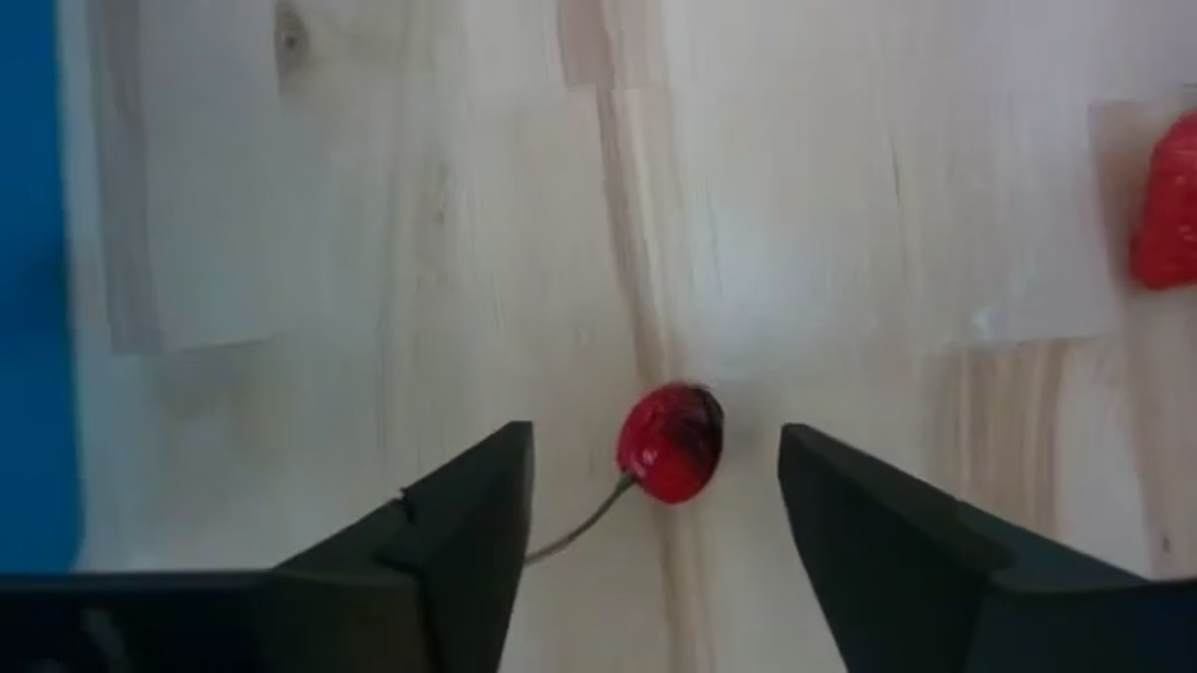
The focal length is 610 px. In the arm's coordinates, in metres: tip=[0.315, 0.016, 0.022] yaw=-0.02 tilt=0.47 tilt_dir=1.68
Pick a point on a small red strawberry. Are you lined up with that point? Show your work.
Small red strawberry: at (1166, 236)
Spot straight below the gripper: (658, 443)
Offset right in the picture ~ 0.102 m
Offset up in the picture ~ 0.041 m
Picture right, in the arm's axes = (cos(yaw), sin(yaw)) = (cos(-0.02), sin(-0.02)) = (1.000, -0.020)
Picture up, in the arm's axes = (-sin(yaw), cos(yaw)) = (0.020, 1.000)
Move = offset right * picture right + offset up * picture up = 0.102 * (1.000, -0.020) + 0.041 * (0.020, 1.000) = (0.103, 0.039) m
New position = tip + move = (0.315, 0.016) + (0.103, 0.039) = (0.418, 0.055) m
Length of the move = sqrt(0.103**2 + 0.039**2) = 0.110 m
Lined up (within 0.02 m)? 0.110 >= 0.02, so no
